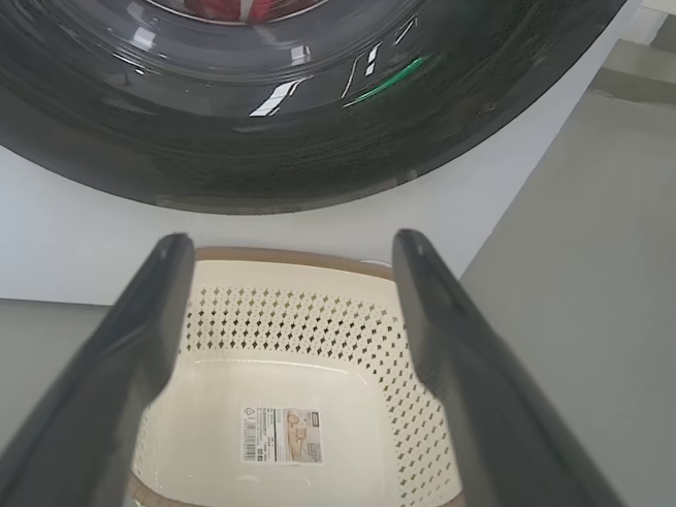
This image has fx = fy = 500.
Of the two, the paper label at (280, 431) and the washing machine, the farther is the paper label.
From one end to the other, the paper label at (280, 431) is roughly 8.2 centimeters.
